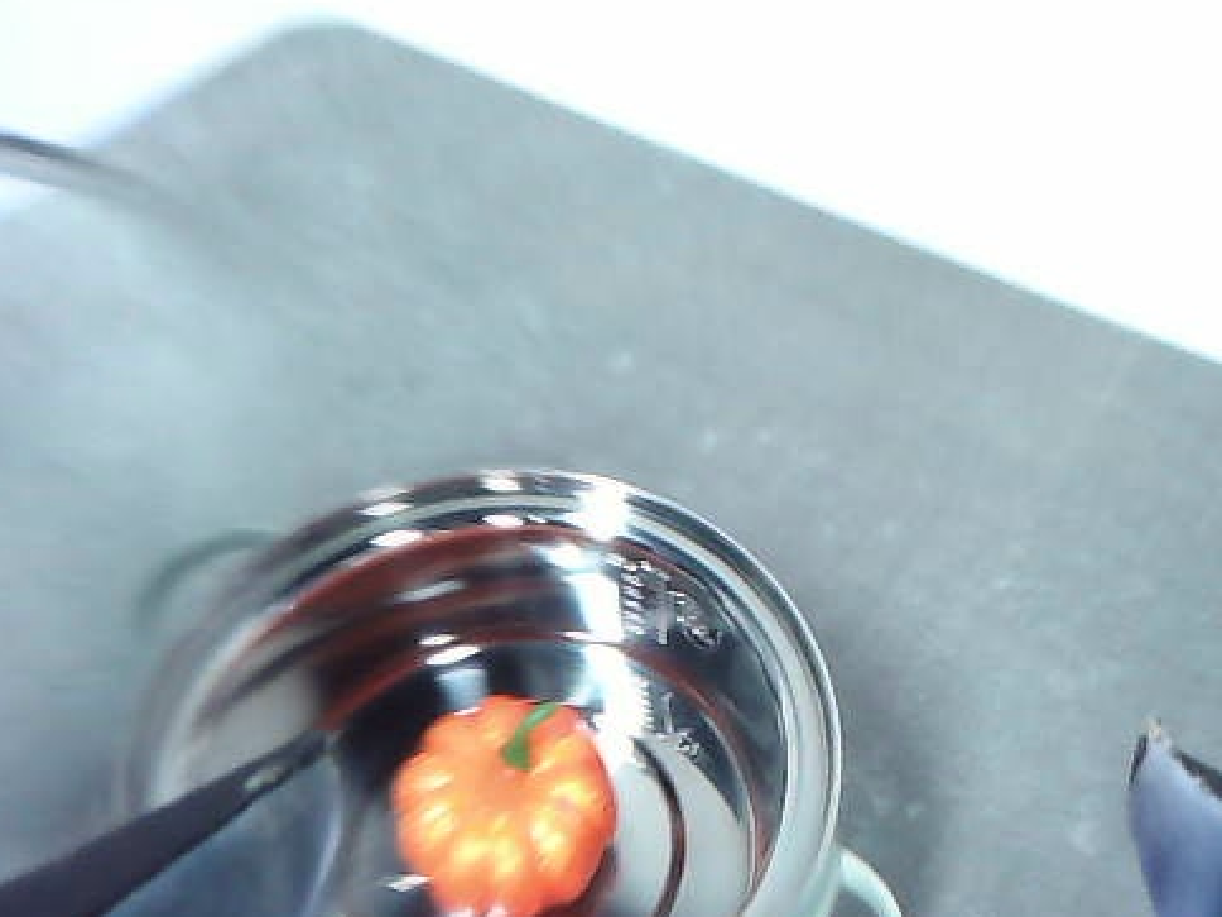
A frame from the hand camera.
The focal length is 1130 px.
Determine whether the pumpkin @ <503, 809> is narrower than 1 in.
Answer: no
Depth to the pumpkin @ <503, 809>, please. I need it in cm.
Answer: 40 cm
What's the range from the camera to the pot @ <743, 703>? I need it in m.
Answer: 0.44 m
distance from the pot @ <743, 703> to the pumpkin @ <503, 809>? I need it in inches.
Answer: 4 in
